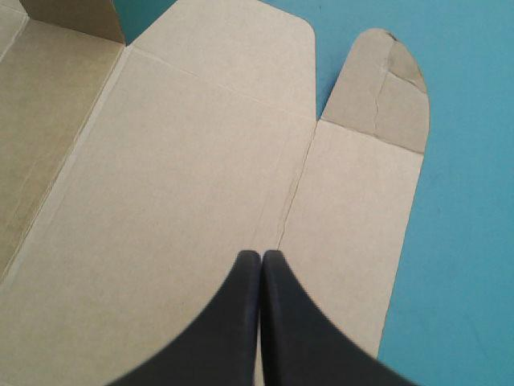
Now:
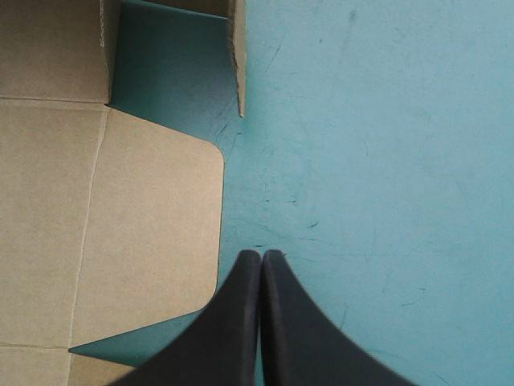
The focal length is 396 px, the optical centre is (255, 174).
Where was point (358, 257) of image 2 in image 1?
out of view
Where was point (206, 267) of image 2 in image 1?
out of view
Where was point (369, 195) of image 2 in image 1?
hidden
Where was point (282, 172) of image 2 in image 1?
hidden
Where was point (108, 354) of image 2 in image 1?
out of view
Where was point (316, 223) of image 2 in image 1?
hidden
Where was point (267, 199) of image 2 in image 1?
hidden
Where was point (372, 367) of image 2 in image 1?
on the gripper
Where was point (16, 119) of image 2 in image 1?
out of view
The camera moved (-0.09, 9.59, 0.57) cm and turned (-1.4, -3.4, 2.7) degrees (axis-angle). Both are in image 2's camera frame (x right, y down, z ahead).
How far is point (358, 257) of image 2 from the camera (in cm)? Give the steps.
Same point in image 1: out of view, so can't triangulate
Depth ~ 28.9 cm
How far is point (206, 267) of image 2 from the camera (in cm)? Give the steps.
Same point in image 1: out of view, so can't triangulate
Depth ~ 28.3 cm
